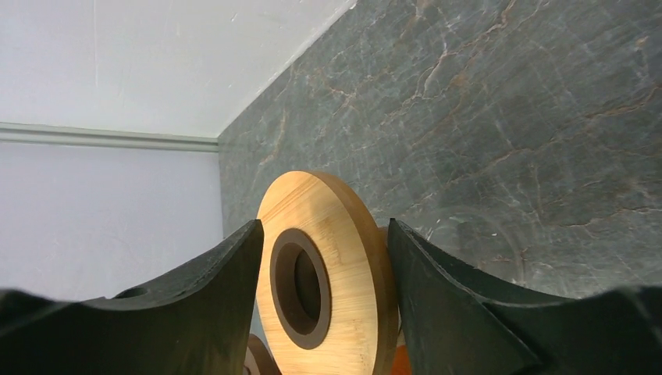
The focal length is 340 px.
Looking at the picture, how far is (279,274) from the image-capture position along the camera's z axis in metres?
0.192

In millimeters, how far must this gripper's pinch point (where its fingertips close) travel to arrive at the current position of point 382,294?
38

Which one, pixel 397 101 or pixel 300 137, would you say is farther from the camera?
pixel 300 137

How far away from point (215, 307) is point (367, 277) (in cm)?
6.2

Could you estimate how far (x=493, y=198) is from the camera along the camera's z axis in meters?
0.238

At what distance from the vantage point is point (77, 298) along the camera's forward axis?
25.29 inches

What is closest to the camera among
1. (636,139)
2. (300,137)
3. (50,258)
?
(636,139)

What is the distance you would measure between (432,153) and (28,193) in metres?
0.739

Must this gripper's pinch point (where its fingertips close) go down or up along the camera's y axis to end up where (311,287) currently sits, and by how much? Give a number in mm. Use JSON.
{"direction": "down", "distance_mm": 35}

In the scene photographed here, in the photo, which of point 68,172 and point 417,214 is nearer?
point 417,214

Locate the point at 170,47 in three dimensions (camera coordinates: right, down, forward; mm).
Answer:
(-207, -183, 434)

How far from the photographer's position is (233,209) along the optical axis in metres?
0.695

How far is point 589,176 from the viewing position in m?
0.191

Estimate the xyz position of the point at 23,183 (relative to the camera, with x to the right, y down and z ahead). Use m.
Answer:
(-0.574, -0.009, 0.626)

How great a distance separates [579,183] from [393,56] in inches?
7.58

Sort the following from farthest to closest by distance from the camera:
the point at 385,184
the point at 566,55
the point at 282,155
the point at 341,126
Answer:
the point at 282,155 > the point at 341,126 > the point at 385,184 > the point at 566,55

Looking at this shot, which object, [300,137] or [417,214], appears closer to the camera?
[417,214]

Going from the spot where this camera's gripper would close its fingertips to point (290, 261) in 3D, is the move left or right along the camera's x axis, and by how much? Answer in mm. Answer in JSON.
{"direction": "left", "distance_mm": 20}

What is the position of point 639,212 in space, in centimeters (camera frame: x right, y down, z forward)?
(16.1, 1.3, 17.3)

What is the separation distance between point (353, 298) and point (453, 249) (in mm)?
155

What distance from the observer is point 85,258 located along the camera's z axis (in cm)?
65.8

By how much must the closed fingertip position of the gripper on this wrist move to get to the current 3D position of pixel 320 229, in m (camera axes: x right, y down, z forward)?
(-0.002, 0.001, 0.006)

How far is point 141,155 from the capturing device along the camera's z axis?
745 millimetres

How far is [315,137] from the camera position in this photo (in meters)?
0.430

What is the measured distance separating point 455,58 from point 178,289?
260 millimetres

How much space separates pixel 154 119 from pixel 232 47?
0.317m

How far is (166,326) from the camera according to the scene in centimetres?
6.1
